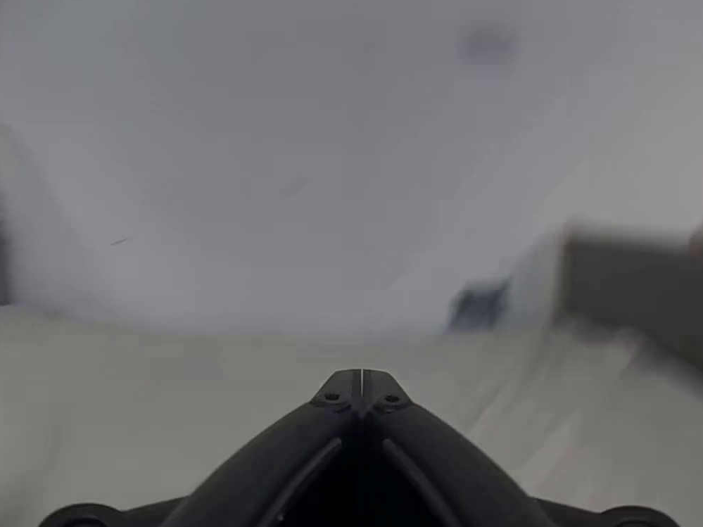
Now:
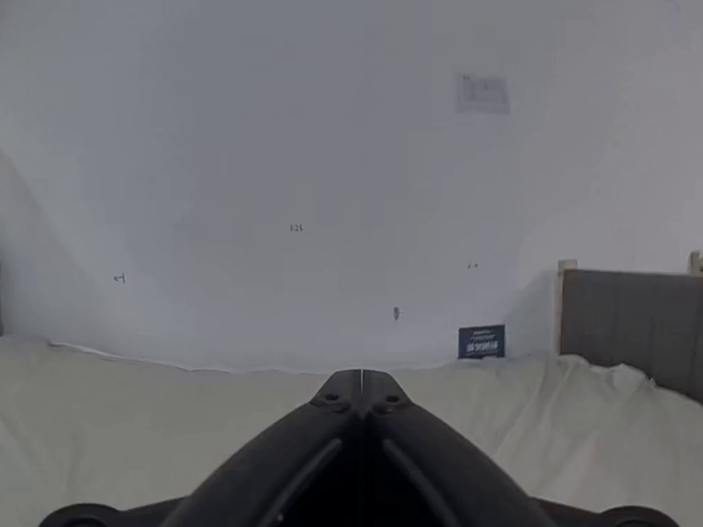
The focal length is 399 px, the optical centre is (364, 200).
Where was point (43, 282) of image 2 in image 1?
[48, 250]
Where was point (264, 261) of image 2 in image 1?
[262, 225]
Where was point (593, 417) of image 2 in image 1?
[585, 391]
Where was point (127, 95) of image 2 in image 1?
[127, 63]
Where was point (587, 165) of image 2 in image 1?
[592, 134]
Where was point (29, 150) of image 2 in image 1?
[32, 121]
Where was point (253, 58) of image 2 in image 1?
[252, 23]
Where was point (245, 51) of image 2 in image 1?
[245, 16]
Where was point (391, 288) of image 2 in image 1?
[390, 254]
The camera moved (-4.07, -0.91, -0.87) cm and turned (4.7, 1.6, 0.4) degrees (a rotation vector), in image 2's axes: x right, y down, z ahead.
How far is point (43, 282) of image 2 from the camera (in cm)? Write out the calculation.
Same point in image 1: (48, 250)
Lens distortion: too large to triangulate
Estimated depth: about 119.8 cm
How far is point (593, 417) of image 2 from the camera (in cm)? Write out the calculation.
Same point in image 1: (585, 391)
Lens distortion: too large to triangulate
Estimated depth: about 66.5 cm
